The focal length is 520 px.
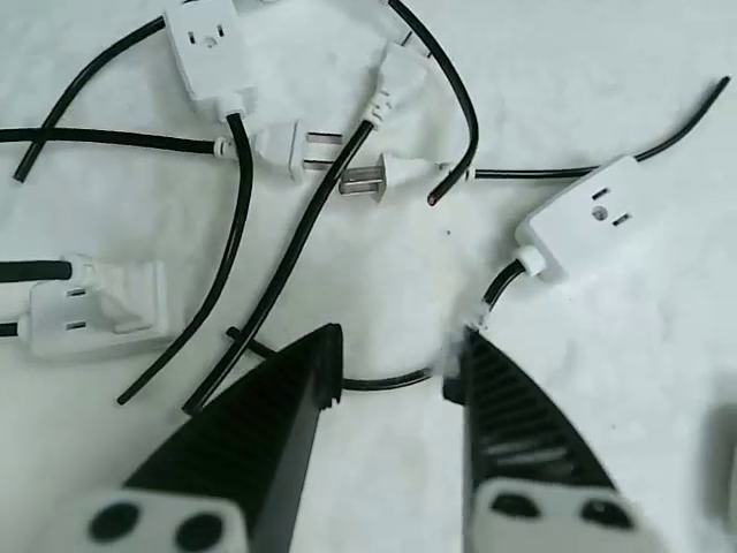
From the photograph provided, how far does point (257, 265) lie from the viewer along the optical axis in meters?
0.203

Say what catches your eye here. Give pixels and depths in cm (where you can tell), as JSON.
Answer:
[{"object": "thin black cord", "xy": [371, 384]}, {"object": "white counter", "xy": [645, 346], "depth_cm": 19.4}, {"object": "white two-prong plug", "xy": [276, 146], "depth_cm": 20.7}, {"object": "white block outlet socket", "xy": [207, 40], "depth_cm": 21.5}]

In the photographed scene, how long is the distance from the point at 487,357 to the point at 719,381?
0.120 metres

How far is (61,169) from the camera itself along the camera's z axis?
0.714ft

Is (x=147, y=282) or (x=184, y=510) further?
(x=147, y=282)

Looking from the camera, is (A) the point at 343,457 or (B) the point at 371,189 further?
(B) the point at 371,189

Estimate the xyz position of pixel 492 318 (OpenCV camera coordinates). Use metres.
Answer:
(0.043, 0.016, 0.197)

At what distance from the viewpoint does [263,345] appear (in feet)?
0.624

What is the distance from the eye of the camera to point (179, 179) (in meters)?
0.216

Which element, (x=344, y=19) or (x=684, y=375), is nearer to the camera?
(x=684, y=375)

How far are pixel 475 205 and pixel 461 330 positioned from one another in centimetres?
5.2

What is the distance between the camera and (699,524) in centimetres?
17.6

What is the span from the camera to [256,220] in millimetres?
209

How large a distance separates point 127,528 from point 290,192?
0.157m

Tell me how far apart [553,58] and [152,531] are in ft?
0.777

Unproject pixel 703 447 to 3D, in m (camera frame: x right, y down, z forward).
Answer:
(0.114, 0.060, 0.183)

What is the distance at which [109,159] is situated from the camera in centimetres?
21.9

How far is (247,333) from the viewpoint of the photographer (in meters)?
0.186
